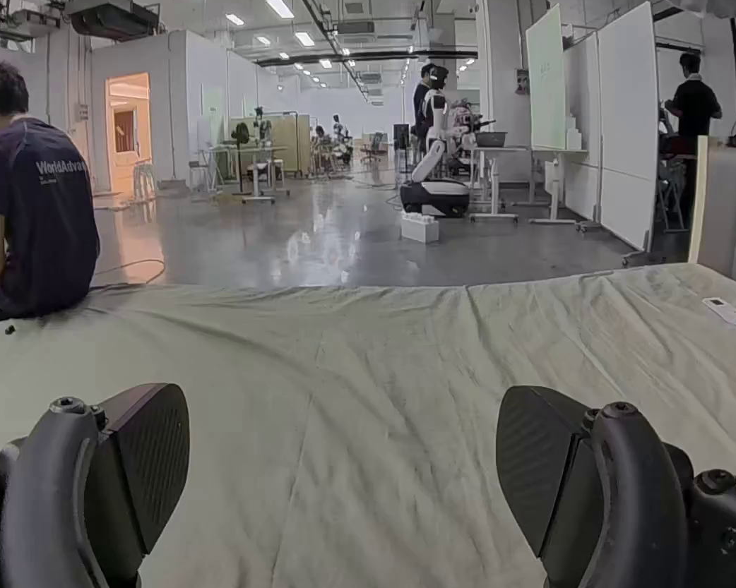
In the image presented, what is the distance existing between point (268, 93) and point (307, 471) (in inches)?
289.53

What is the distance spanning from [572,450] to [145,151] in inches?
303.29

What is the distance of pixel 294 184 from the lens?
6.333 m

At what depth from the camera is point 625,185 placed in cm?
263.7

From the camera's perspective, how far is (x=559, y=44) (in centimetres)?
312.1

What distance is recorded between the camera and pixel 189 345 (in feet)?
2.399

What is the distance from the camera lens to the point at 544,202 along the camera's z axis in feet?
14.481

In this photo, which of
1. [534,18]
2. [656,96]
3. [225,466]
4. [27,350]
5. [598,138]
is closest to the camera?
[225,466]

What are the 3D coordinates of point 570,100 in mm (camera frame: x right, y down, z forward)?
(2157, -1900, 3512)

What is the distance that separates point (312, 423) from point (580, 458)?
496mm

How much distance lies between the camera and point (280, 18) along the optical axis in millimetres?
6112

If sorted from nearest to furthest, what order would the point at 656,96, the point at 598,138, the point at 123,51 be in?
the point at 656,96, the point at 598,138, the point at 123,51

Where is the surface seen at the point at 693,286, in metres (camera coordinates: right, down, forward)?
(0.854, 0.032, 0.844)

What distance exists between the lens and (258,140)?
6.124 metres

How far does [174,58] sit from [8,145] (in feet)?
21.452

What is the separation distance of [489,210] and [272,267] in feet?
7.755

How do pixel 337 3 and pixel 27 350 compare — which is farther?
pixel 337 3

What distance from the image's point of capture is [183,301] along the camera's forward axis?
0.930 metres

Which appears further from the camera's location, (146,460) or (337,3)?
(337,3)

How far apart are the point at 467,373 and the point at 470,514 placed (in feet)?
0.922

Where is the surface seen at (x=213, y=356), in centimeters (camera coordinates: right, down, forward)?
(-27.6, 12.1, 69.9)

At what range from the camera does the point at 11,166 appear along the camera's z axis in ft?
2.159

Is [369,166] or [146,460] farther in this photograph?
[369,166]
